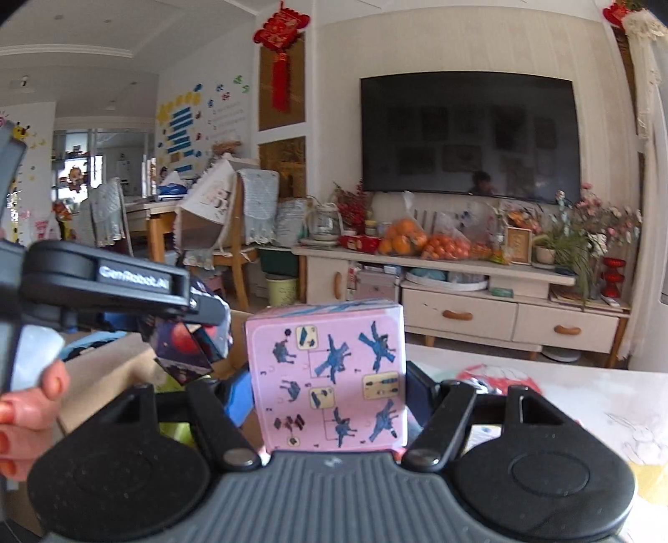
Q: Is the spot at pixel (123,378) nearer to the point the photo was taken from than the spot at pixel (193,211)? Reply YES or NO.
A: YES.
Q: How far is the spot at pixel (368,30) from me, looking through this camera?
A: Roughly 1.30 m.
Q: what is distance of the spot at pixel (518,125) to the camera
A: The depth is 1.12 m.
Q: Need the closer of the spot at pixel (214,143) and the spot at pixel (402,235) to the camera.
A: Closer: the spot at pixel (402,235)
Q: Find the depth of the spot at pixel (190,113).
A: The camera is 1.97 m from the spot at pixel (190,113).
